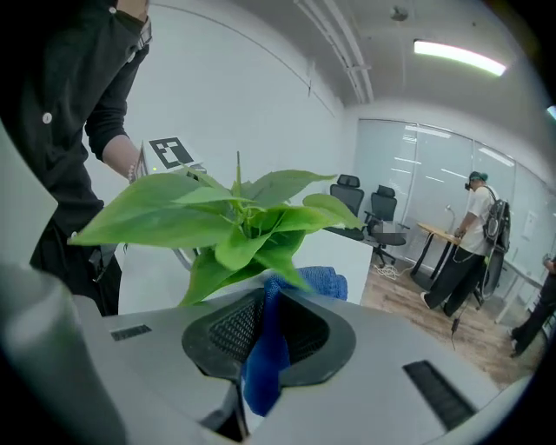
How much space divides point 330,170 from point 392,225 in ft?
4.396

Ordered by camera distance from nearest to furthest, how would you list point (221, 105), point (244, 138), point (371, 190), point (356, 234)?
point (221, 105), point (244, 138), point (356, 234), point (371, 190)

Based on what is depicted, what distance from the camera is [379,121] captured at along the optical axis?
1586 millimetres

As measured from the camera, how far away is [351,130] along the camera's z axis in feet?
6.363

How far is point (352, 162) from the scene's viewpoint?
82.13 inches

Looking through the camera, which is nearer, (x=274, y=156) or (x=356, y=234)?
(x=274, y=156)

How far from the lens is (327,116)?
1.529 m

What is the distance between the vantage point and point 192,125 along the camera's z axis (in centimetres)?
58.8

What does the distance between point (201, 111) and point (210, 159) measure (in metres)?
0.310

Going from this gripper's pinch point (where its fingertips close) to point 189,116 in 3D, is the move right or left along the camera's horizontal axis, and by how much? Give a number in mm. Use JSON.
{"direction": "left", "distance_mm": 492}

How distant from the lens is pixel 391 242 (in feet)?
4.844

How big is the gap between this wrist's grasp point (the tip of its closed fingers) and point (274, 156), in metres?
1.206

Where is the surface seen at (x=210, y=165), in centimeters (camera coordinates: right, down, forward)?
(-41.4, -36.7, 75.0)

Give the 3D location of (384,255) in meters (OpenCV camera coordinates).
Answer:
(1.827, 0.550, 1.821)

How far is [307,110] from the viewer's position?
1.232m

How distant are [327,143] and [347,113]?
1.074 meters

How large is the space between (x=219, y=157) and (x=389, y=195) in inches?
93.11

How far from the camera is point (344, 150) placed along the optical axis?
2.117 metres

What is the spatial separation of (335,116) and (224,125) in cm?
199.3

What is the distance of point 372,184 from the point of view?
194.7cm

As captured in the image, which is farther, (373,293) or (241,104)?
(373,293)

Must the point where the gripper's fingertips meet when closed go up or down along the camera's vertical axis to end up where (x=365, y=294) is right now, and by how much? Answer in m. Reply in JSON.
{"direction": "down", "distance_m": 0.690}

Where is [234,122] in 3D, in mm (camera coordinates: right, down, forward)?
(-284, -703, 763)

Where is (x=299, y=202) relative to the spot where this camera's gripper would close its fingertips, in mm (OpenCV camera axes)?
(302, -310, 1530)

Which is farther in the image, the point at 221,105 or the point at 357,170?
the point at 357,170

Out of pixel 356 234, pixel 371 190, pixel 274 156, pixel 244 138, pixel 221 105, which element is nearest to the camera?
pixel 221 105

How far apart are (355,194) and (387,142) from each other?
1.166 m
